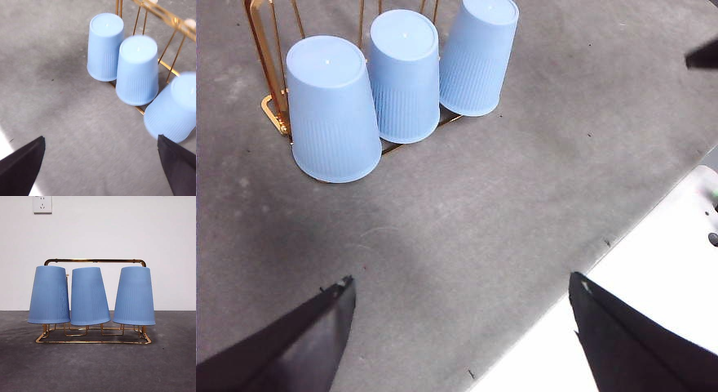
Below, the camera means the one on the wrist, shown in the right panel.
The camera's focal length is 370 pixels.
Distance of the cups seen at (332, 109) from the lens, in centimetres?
The camera is 28.1 centimetres from the cups seen at (332, 109).

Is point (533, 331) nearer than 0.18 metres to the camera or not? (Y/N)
N

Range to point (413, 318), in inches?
It's about 13.8 inches away.

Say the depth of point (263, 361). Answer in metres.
The camera is 0.076 metres from point (263, 361).

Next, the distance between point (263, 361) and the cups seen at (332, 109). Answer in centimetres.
About 23.5 centimetres, straight-line.

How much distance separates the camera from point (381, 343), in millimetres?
Maybe 335 millimetres.

